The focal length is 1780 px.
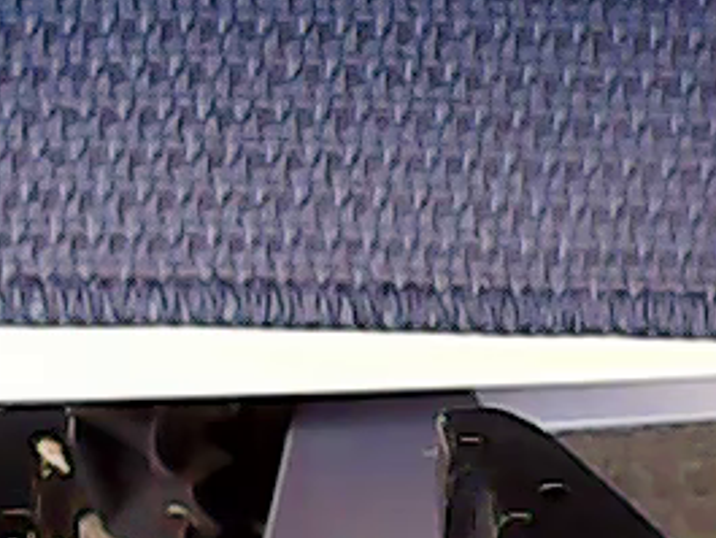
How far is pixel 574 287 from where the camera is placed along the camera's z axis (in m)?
0.20

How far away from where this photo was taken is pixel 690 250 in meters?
0.20

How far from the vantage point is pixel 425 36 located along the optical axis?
0.19m

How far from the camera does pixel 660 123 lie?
0.20 metres

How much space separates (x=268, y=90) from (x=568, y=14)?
3.4 centimetres

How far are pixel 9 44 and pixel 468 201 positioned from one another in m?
0.05

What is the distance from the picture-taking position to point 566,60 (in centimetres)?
19.3

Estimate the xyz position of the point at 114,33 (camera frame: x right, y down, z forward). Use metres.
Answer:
(-0.026, -0.025, 0.191)

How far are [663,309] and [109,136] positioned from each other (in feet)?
0.21

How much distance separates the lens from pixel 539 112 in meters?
0.19

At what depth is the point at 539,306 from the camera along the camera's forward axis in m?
0.20

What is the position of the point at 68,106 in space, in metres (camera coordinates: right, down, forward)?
(-0.032, -0.018, 0.192)

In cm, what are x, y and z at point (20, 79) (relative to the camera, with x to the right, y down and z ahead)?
(-3.7, -2.1, 19.2)

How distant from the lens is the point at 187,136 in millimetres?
194

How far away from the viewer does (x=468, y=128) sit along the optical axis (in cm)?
19.4
